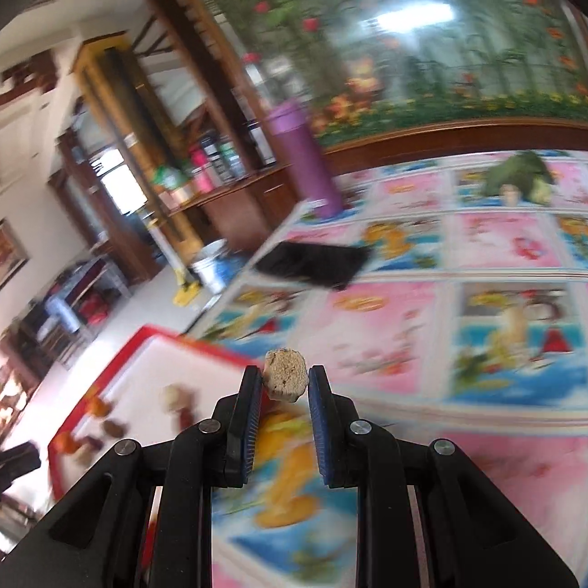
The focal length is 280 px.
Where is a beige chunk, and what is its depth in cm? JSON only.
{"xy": [286, 375], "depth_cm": 12.2}
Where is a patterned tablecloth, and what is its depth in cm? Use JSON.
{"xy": [509, 281], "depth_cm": 19.9}
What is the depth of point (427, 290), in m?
0.247
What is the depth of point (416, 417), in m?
0.163
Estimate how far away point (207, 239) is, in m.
2.182
